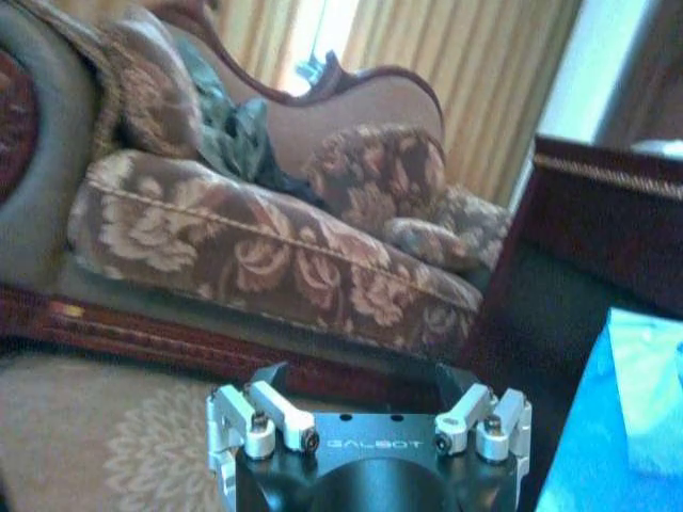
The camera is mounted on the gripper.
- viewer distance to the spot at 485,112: 2915mm
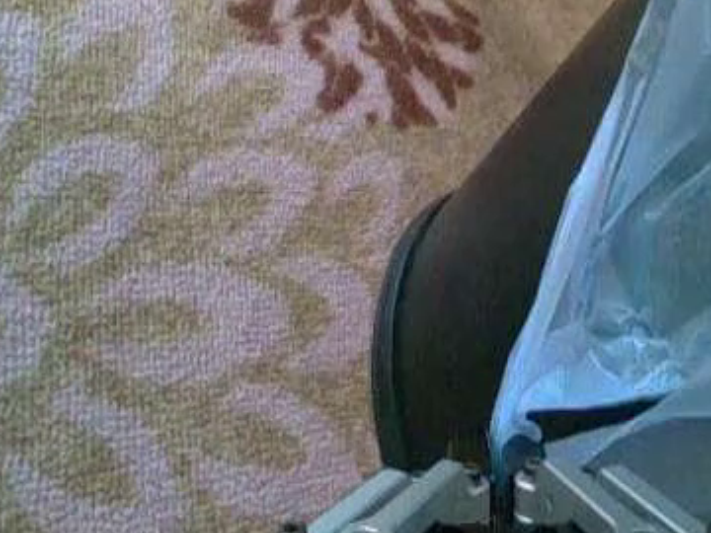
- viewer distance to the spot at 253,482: 301mm
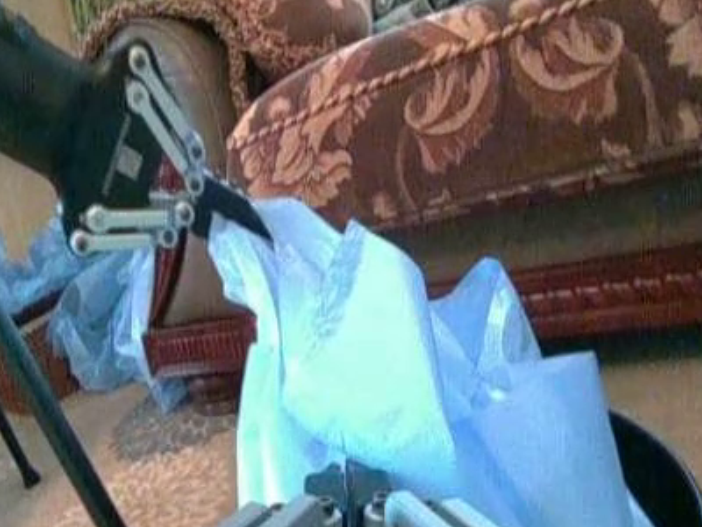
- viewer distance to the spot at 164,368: 1149mm
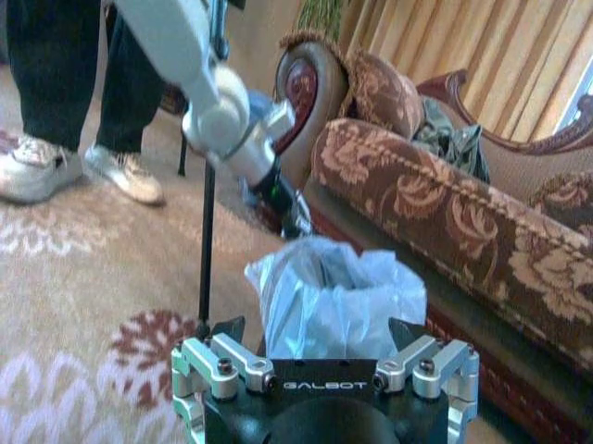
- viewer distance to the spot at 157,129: 1712mm
